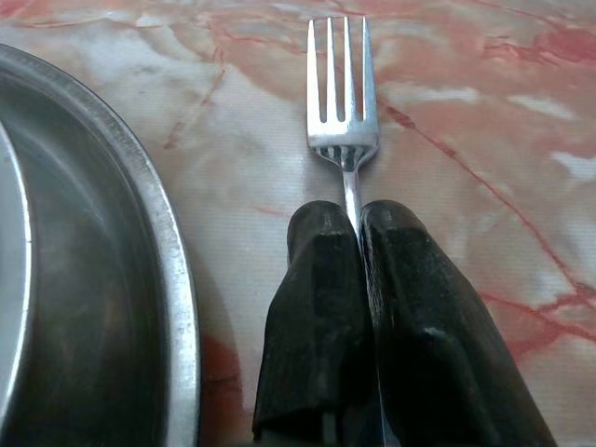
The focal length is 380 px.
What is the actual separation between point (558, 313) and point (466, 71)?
0.333ft

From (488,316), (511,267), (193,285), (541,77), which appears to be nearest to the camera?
(488,316)

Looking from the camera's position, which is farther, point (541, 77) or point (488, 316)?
point (541, 77)

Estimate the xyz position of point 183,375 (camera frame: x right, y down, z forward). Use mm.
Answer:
(-24, 33, 79)

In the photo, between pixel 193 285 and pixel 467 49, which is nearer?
pixel 193 285

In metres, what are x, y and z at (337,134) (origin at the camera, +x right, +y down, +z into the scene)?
(0.014, -0.029, 0.130)

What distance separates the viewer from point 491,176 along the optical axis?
0.413 feet

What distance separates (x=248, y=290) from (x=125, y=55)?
0.381 feet

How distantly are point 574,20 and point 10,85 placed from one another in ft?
0.746

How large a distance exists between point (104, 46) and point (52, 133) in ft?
0.190

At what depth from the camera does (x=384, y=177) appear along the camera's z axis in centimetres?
12.3

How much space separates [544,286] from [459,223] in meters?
0.029

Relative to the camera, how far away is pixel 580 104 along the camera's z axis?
0.145 meters

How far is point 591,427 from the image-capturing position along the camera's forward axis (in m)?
0.087

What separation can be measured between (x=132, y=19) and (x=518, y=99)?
166mm

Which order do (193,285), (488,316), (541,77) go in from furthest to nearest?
1. (541,77)
2. (193,285)
3. (488,316)

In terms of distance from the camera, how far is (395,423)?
0.068 meters

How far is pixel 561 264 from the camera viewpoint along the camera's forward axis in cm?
10.9

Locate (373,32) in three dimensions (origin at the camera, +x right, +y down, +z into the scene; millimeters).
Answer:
(33, -81, 165)

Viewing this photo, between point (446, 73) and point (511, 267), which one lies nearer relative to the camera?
point (511, 267)

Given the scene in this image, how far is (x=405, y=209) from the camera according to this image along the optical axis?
100mm

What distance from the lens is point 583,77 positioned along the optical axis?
15.3 cm

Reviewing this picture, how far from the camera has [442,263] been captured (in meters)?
0.068
